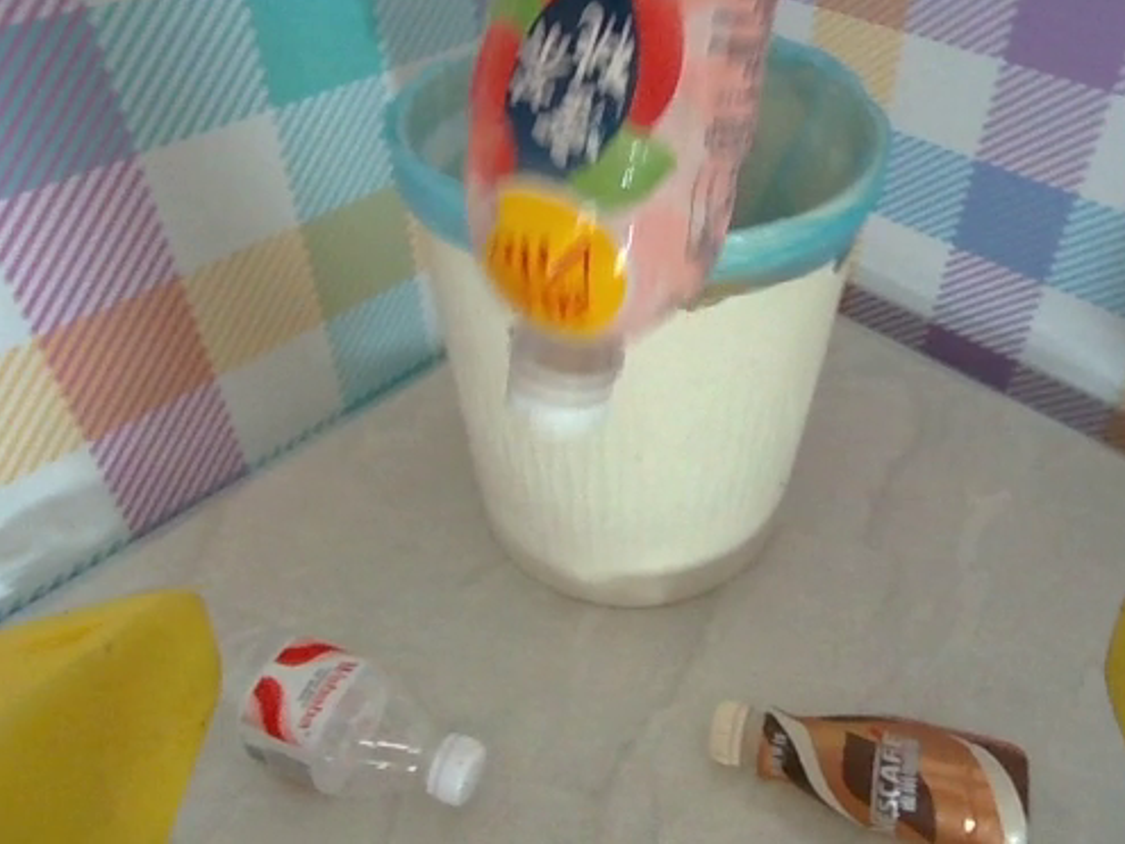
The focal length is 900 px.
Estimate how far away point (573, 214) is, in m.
0.20
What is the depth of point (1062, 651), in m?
0.56
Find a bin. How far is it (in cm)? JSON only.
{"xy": [648, 437], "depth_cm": 45.0}
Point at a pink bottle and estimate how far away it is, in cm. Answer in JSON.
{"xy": [626, 51], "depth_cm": 18.7}
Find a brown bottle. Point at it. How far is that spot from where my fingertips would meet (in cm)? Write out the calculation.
Where the fingertips would meet: pixel (662, 638), depth ≈ 9.3 cm
Brown bottle: pixel (885, 767), depth ≈ 44.9 cm
Forward = object depth - fingertip depth = 44.9 - 9.3 = 35.6 cm
Right of the fingertips ≈ 11.6 cm
Down from the fingertips ≈ 20.1 cm
Distance = sqrt(forward^2 + right^2 + down^2) = sqrt(35.6^2 + 11.6^2 + 20.1^2) = 42.5 cm
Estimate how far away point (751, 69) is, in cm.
20.3
